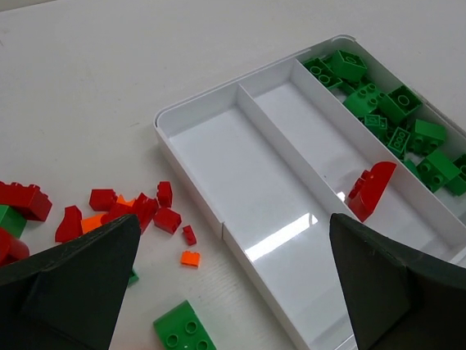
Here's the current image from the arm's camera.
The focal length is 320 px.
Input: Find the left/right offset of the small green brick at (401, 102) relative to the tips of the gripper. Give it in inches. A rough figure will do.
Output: 7 inches right.
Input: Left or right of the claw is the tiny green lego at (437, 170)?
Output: Right.
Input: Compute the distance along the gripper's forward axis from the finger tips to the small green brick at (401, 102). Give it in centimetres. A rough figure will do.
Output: Approx. 21 centimetres.
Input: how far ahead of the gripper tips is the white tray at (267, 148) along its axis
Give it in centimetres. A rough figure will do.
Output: Approx. 17 centimetres.
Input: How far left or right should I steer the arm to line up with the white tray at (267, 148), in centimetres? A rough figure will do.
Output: 3 centimetres right.
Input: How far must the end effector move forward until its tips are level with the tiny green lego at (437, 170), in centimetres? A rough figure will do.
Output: Approx. 13 centimetres.
